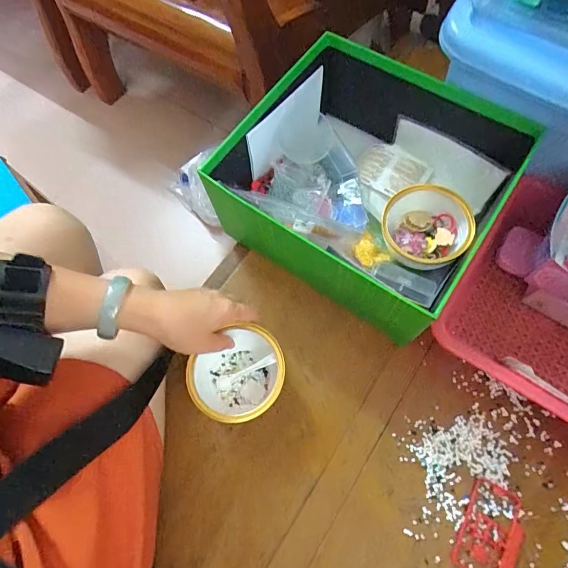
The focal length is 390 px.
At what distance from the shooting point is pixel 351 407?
1.422 feet

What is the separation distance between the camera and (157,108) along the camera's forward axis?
4.390 ft

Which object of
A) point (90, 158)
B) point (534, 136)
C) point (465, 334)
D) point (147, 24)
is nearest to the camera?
point (534, 136)

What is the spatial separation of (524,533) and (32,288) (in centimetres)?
49.8

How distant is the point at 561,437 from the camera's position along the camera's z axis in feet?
1.330

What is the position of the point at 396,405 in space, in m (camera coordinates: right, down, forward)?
(0.126, 0.135, 0.432)

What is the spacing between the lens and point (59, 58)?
1.303m

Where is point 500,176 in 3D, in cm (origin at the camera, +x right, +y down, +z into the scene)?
(25.3, -12.6, 44.0)

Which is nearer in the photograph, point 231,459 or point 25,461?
point 25,461

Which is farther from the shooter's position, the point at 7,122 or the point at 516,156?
the point at 7,122

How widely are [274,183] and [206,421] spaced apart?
291mm

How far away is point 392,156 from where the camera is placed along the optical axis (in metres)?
0.512

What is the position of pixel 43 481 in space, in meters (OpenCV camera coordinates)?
(-0.180, 0.148, 0.304)

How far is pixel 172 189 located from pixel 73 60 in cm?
70.7

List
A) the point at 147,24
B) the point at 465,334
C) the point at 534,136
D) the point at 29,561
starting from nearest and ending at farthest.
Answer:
the point at 29,561, the point at 534,136, the point at 465,334, the point at 147,24

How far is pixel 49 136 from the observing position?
1396mm

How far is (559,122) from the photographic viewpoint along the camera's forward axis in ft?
1.193

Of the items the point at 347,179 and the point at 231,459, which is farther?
the point at 347,179

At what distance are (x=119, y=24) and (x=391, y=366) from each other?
0.944 m

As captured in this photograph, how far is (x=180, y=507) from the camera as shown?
16.33 inches

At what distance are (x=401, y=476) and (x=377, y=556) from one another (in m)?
0.076

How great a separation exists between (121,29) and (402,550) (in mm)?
1089

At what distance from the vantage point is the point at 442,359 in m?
0.443
